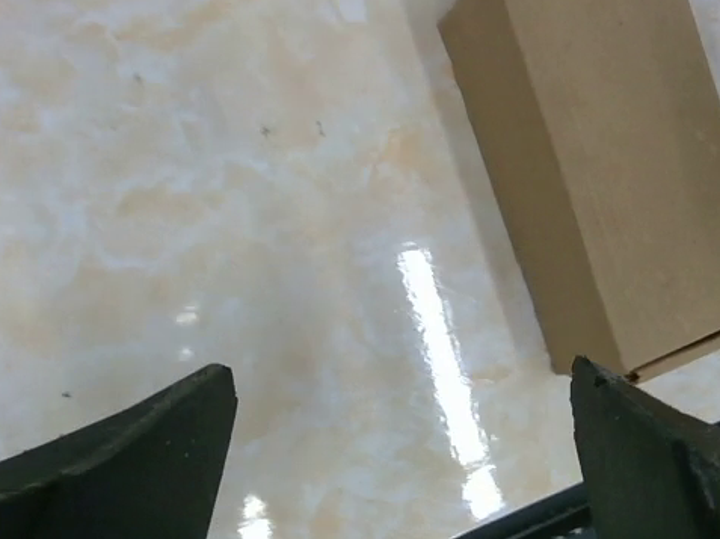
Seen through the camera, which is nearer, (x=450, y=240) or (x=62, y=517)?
(x=62, y=517)

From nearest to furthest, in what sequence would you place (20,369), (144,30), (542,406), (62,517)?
(62,517), (20,369), (144,30), (542,406)

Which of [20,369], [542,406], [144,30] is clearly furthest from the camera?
[542,406]

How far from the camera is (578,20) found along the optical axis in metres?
0.242

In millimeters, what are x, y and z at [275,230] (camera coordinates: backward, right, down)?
(-256, -36, -16)

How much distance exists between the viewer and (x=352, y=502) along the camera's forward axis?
0.823ft

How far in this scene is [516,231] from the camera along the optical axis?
274 mm

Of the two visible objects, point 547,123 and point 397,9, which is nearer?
point 547,123

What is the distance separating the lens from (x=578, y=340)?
0.253 m

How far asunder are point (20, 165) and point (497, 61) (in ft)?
0.640

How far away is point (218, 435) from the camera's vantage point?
0.137 metres

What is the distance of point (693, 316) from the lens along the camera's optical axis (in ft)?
0.788

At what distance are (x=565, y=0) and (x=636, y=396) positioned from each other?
0.190 m

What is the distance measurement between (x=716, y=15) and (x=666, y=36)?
0.110 metres

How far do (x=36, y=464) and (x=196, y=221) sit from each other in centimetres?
17.1

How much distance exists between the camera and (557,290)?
0.845 feet

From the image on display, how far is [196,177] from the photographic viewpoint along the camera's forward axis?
251mm

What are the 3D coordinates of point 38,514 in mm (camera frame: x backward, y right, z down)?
(-72, -39, 30)

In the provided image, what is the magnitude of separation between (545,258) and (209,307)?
147 mm

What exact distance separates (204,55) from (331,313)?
12.2 cm

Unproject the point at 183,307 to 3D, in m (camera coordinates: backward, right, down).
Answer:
(-0.244, -0.072, 0.016)

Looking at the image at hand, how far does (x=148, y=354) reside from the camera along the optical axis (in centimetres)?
23.9

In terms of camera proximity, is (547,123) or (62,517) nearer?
(62,517)
